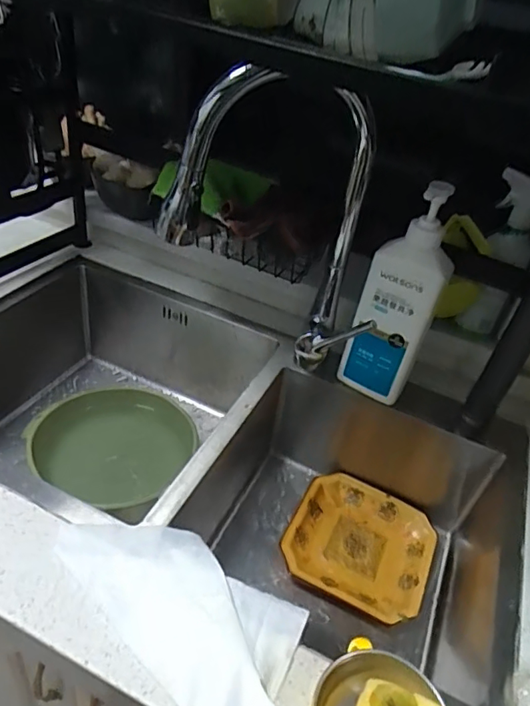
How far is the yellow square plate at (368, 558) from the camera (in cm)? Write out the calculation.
Endpoints: (294, 513), (427, 582)
Real size ≈ 21.0 cm
Size in pixels = sqrt((427 - 294)^2 + (582 - 513)^2) = 150 px
Focal length ≈ 530 px
Depth = focal length * real size / size in pixels = 530 * 21.0 / 150 = 74.2 cm
